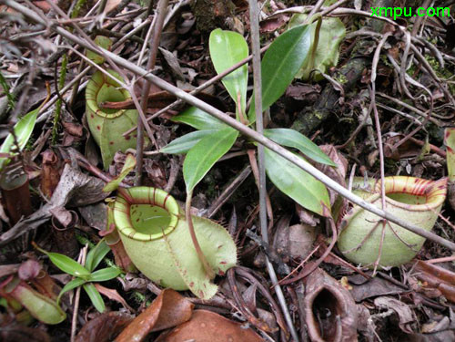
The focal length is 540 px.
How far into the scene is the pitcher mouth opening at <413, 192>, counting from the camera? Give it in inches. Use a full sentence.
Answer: The range from the camera to the pitcher mouth opening at <413, 192> is 12 inches.
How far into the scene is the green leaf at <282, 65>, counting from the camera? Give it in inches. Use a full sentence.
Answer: The range from the camera to the green leaf at <282, 65> is 12 inches.
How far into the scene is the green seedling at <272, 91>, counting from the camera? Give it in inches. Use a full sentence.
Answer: The range from the camera to the green seedling at <272, 91> is 12 inches.
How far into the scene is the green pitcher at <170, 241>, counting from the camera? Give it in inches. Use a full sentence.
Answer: The range from the camera to the green pitcher at <170, 241> is 11 inches.
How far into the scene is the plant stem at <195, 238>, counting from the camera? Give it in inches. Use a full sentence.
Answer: The range from the camera to the plant stem at <195, 238> is 11 inches.
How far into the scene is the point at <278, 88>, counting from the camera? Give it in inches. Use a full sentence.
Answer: The range from the camera to the point at <278, 88> is 12 inches.
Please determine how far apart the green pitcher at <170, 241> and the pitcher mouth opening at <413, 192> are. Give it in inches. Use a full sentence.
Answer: The green pitcher at <170, 241> and the pitcher mouth opening at <413, 192> sit about 6 inches from each other.
